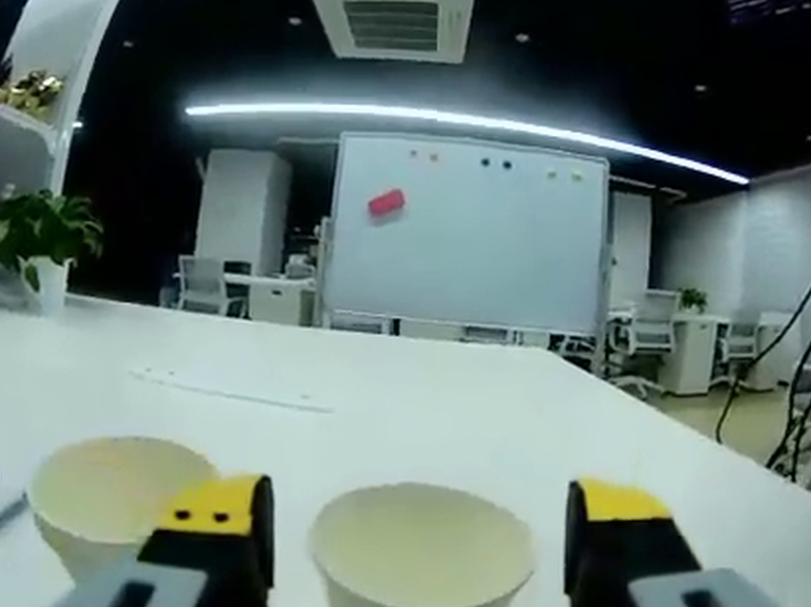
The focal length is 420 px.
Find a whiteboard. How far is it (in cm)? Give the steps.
Location: (495, 242)
Edge pixels: (332, 219), (604, 244)
Size in pixels = sqrt((604 - 332)^2 + (244 - 219)^2) = 273 px
True size: about 87.8 cm
Depth = focal length * true size / size in pixels = 420 * 87.8 / 273 = 135.1 cm
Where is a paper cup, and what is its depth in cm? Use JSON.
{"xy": [426, 564], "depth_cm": 10.2}
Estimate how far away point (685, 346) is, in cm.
328.3
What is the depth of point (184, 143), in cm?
470.6
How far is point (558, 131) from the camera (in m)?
3.874
